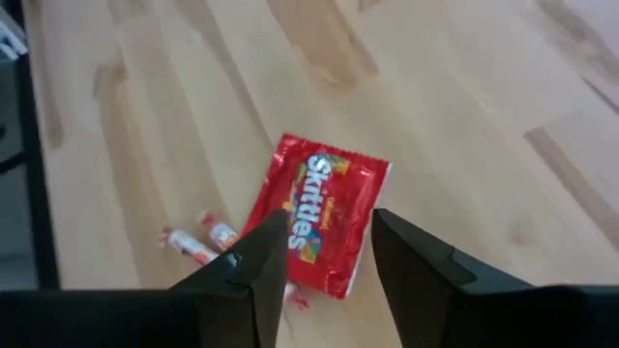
In this picture, how far from the camera is the point at (444,20)? [m] Format: JSON

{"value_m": 0.203}

Is the point at (397,263) nearer the camera than the point at (553,170), or is it the reverse? Format: JSON

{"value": "point at (397,263)"}

Give me the range from the camera to the point at (442,77). [m] Format: JSON

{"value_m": 0.193}

Measure the point at (397,263) to the point at (444,20), straight line. [m] Format: JSON

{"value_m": 0.183}

Which object lies further away from the lens, the point at (542,62) or the point at (420,249)? Format: JSON

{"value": "point at (542,62)"}

What's the camera depth reading for the point at (198,77)? [m] Format: JSON

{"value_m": 0.245}

In the actual world, the point at (542,62) is how far from the point at (442,77)? [m] Format: JSON

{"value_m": 0.055}

